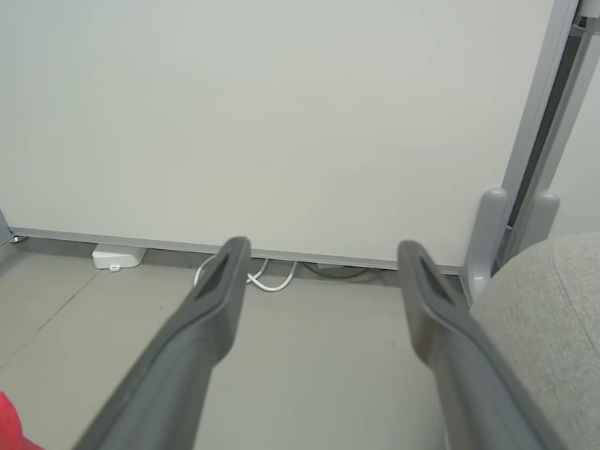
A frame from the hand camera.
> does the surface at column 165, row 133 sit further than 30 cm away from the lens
Yep
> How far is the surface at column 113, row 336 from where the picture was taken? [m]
0.659
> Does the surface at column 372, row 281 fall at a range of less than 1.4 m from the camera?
Yep
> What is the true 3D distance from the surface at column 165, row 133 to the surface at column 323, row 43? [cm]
29.5
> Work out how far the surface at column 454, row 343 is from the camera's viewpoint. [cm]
7.1
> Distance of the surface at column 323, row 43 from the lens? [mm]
512
